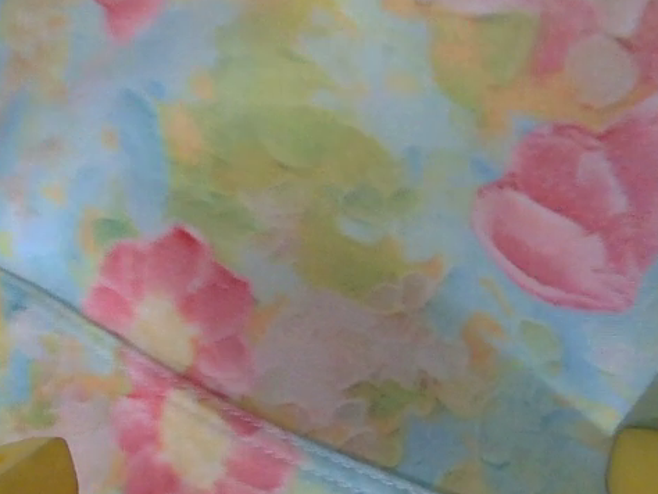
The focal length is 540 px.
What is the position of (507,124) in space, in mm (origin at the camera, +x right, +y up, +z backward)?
(30, 21, -92)

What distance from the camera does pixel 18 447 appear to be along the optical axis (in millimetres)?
85

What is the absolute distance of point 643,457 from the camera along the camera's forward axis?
8.3 cm

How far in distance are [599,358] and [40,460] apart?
3.66 inches

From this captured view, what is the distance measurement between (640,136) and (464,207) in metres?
0.029

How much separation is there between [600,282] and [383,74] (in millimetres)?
52

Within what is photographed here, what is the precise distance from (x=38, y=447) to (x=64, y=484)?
0.037 feet

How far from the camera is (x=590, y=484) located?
0.303ft

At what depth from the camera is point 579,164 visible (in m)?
0.087

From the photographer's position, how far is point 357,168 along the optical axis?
0.338 ft

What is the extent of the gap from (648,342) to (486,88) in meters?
0.050

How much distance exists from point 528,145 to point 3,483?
96 mm

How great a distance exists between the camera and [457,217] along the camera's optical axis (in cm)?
9.7

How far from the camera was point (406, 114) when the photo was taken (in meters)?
0.099

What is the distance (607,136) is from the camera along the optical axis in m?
0.085

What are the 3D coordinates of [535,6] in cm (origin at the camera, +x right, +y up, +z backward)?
(3.3, 3.9, -8.7)

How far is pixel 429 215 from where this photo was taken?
9.8cm

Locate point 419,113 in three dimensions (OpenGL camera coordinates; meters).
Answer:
(0.016, 0.024, -0.098)
